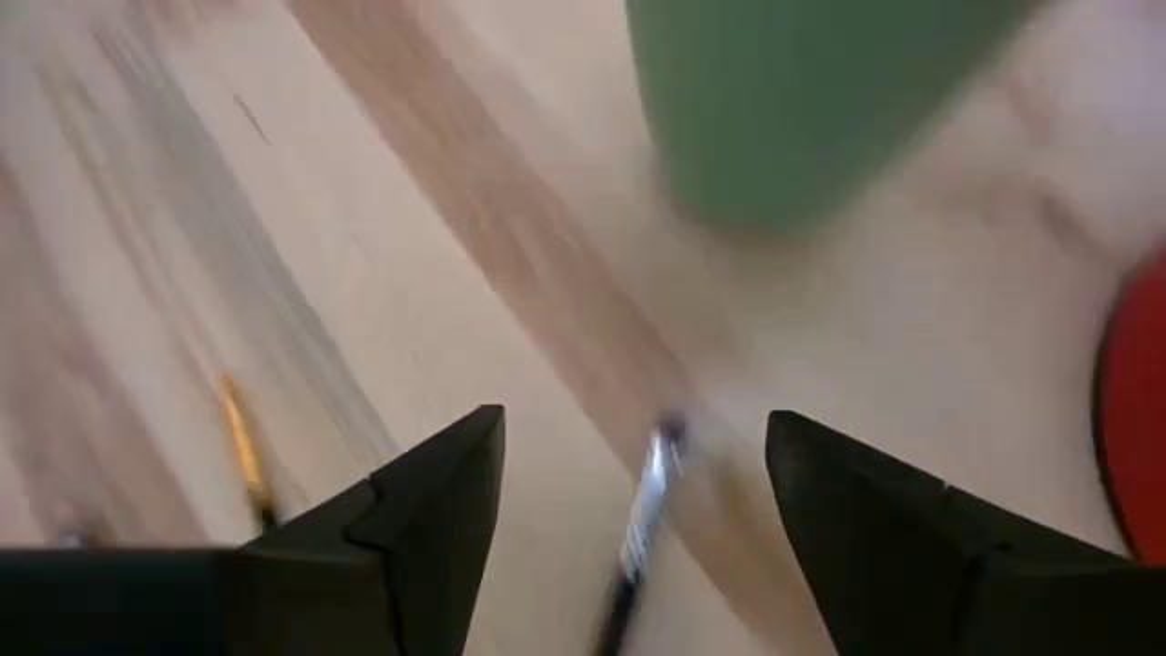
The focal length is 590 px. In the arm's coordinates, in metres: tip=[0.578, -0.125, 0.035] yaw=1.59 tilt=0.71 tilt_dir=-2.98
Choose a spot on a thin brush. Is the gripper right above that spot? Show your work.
Thin brush: at (642, 520)
Going straight down, the gripper lands at: (647, 460)
Gap right in the picture ≈ -0.002 m
Gap up in the picture ≈ -0.014 m
Picture right, in the arm's axes = (cos(yaw), sin(yaw)) = (cos(1.59), sin(1.59)) = (-0.019, 1.000)
Picture up, in the arm's axes = (-sin(yaw), cos(yaw)) = (-1.000, -0.019)
Move = gap right × picture right + gap up × picture up = -0.002 × (-0.019, 1.000) + (-0.014) × (-1.000, -0.019) = (0.014, -0.002) m
Goal = tip + move = (0.578, -0.125) + (0.014, -0.002) = (0.592, -0.127) m
Length of the move = √(0.014² + (-0.002)²) = 0.014 m
Lined up (within 0.02 m)? 0.014 < 0.02, so yes
